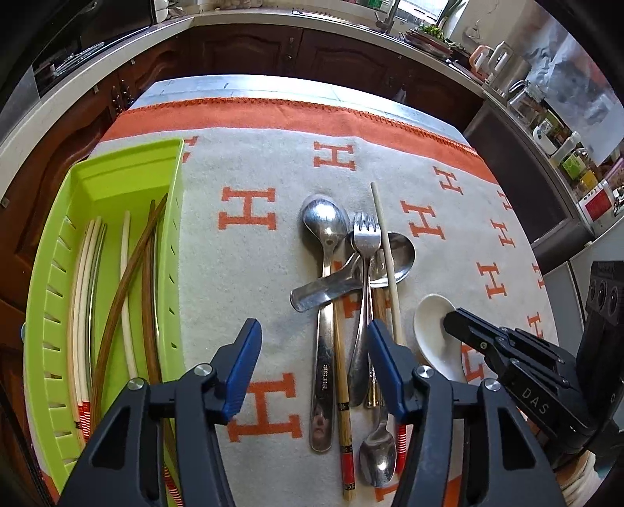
Of the surface at (232, 194) and the surface at (280, 97), the one with the larger depth is the surface at (280, 97).
In camera coordinates, the green tray @ (117, 187) has a depth of 153 millimetres.
From the look of it, the surface at (313, 252) is 180 millimetres from the camera.
In this image, the depth of the surface at (334, 254) is roughly 178 millimetres.
Of the surface at (434, 323) and the surface at (385, 136), the lower depth value goes to the surface at (434, 323).
The camera sees the surface at (221, 221) at a depth of 174 millimetres.
The vector from the surface at (313, 252) to the green tray @ (117, 187) has a length of 185 millimetres.
